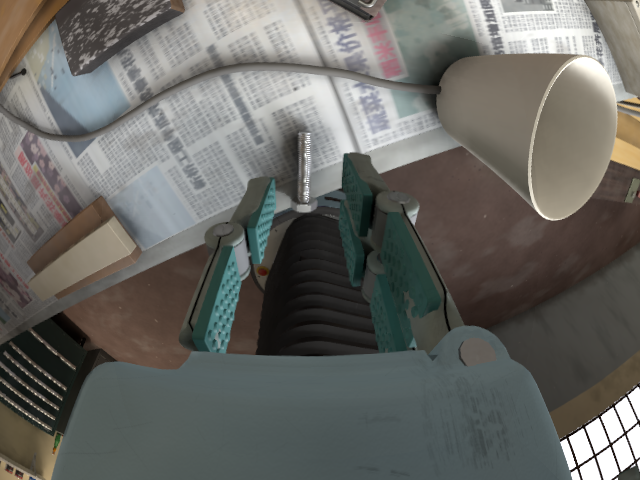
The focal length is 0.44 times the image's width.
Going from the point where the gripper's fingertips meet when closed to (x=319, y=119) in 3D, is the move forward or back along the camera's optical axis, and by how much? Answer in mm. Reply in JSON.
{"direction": "forward", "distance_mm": 48}

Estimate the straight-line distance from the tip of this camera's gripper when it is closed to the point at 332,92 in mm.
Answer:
92

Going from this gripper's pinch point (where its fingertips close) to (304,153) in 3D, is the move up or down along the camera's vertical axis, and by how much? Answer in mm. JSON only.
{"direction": "up", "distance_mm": 43}

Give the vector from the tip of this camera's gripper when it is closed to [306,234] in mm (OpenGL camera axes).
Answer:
(-32, 1, -646)

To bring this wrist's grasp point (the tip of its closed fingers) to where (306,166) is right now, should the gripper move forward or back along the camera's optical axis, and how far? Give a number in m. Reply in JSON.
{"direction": "forward", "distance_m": 0.056}

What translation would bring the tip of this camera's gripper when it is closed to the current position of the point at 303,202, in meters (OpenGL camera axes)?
(-0.006, 0.012, -0.070)

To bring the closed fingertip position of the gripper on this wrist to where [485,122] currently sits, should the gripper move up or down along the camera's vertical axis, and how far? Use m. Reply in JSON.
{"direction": "up", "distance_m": 0.044}

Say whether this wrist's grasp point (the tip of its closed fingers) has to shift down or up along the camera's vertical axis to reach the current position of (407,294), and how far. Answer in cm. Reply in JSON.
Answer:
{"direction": "down", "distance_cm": 2.8}

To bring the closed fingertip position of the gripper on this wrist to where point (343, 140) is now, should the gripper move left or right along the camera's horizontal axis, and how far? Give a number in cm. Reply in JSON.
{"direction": "right", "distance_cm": 2.2}

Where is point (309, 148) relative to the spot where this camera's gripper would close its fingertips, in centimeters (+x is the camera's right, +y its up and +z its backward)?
(-0.1, 4.7, -5.0)

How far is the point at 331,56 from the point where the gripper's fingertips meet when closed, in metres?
0.106

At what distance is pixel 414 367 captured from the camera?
0.042 metres

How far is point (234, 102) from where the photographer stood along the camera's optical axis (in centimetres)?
16.7

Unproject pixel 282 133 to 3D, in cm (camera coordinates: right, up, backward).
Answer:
(-2.6, 7.4, -18.2)

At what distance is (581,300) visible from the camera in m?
1.453

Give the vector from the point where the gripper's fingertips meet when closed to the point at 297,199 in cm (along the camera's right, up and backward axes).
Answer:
(-1.1, 1.5, -7.4)

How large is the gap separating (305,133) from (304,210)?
5.5 cm

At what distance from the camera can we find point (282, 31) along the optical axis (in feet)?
0.461
